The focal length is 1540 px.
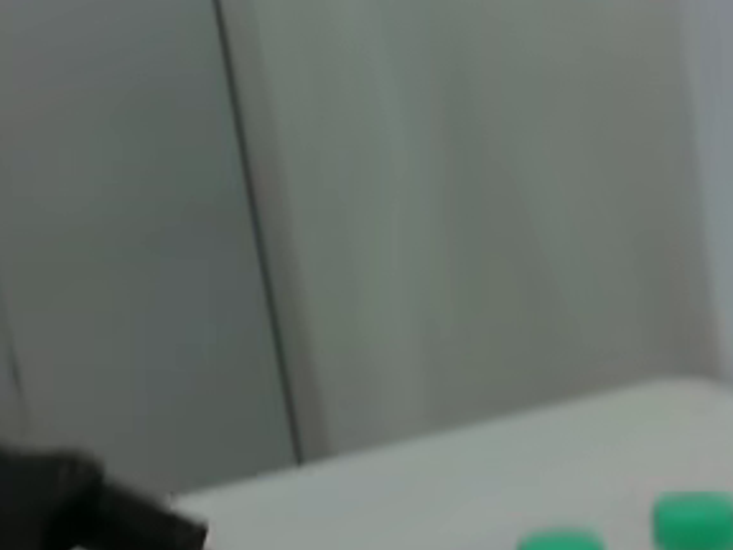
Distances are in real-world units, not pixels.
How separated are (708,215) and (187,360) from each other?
848 millimetres

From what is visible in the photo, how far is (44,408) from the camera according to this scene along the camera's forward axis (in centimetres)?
155.3

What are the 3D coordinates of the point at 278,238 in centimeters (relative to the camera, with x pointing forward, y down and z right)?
(154.3, -3.7, -8.8)

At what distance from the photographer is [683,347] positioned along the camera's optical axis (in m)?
0.955

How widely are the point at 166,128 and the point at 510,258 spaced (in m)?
0.518

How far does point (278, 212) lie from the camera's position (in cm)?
152.4

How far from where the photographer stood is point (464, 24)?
111.2cm

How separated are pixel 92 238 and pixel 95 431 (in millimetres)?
203

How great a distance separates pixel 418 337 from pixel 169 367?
1.238ft

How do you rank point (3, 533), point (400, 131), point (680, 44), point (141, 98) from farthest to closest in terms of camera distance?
1. point (141, 98)
2. point (400, 131)
3. point (680, 44)
4. point (3, 533)

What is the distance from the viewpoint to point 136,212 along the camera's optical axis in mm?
1540

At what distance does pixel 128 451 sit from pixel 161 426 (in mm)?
43

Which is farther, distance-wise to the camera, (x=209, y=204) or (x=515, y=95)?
(x=209, y=204)

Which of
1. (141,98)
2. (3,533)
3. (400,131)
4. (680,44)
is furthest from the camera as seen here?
(141,98)

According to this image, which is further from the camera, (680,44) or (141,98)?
(141,98)

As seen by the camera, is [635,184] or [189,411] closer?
[635,184]

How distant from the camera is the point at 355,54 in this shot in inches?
50.61

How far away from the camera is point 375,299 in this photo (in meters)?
1.375

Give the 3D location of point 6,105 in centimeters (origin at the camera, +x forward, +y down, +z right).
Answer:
(147.8, -16.2, -34.5)

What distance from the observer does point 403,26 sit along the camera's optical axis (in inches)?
47.03

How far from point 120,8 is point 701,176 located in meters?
0.800

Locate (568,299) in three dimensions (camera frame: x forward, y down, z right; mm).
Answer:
(1071, 17, 141)

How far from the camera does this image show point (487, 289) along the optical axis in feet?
3.860
